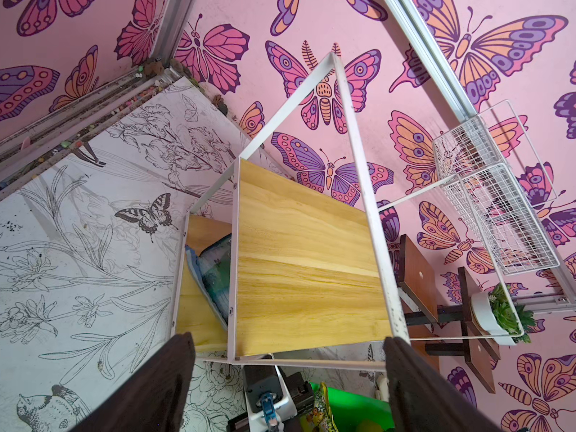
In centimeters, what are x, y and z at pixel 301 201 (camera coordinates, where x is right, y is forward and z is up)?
(1.8, 32.8, 1.8)

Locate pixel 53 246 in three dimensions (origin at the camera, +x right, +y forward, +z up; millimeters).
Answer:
(-302, 315, -36)

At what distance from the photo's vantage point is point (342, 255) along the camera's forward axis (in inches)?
13.65

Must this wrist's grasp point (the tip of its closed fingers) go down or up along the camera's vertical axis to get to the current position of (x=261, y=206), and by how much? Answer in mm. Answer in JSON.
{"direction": "up", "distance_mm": 60}

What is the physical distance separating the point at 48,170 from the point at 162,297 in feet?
0.751

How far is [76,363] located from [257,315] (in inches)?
9.60

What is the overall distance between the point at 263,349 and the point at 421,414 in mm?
175

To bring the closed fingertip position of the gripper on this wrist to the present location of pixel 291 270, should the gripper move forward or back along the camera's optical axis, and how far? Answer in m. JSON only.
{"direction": "forward", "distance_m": 0.179}

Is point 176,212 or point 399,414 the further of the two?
point 176,212

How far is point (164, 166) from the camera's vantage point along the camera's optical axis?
1.470 feet

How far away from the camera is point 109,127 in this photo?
1.346 feet

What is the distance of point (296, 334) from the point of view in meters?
0.252

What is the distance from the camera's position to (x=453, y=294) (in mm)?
857

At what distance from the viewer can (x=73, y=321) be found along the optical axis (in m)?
0.304

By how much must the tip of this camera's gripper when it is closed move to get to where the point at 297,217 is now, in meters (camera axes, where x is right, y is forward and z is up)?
(0.012, 0.216, 0.047)

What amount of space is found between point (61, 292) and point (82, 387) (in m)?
0.109

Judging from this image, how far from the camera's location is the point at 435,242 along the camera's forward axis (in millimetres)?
710

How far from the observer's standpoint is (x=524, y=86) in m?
0.424

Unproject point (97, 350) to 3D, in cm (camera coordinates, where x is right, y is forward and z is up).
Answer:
(-23.9, 30.8, -15.8)

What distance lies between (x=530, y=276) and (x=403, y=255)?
1.490 ft

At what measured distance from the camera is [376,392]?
582 mm

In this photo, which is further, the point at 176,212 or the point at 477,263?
the point at 477,263

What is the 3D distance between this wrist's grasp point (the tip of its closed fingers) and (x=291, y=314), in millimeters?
168

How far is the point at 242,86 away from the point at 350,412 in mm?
660

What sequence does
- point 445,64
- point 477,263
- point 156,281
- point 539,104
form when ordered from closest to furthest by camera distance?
point 156,281 → point 445,64 → point 539,104 → point 477,263

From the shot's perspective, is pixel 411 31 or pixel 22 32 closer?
pixel 22 32

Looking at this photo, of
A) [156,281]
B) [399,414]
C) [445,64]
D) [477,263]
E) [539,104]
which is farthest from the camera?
[477,263]
